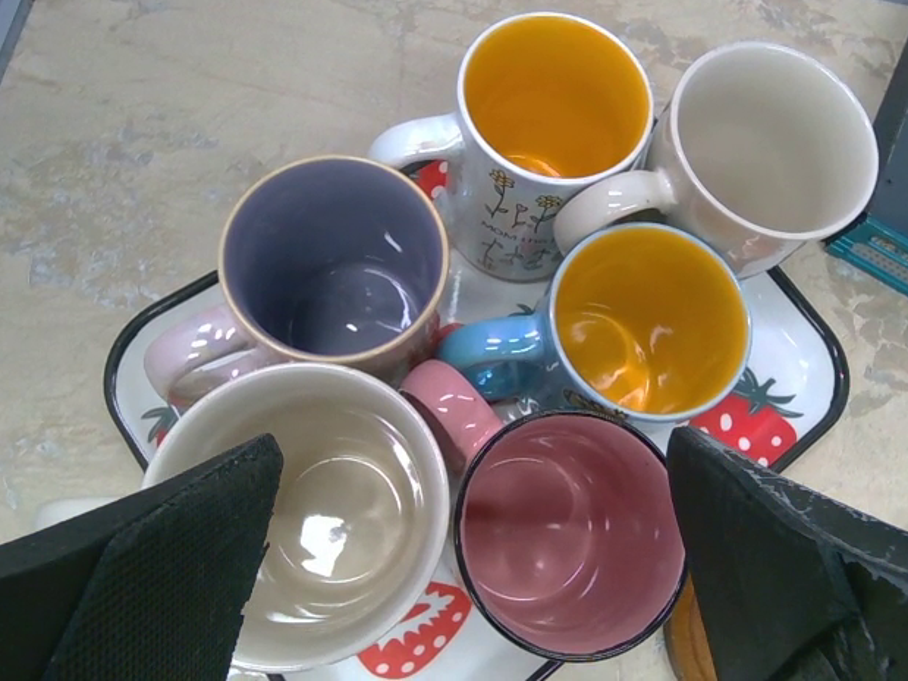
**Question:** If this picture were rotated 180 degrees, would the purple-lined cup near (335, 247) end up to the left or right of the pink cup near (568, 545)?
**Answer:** right

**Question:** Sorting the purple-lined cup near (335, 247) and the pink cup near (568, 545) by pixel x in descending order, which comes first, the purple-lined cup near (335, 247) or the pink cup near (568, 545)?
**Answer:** the pink cup

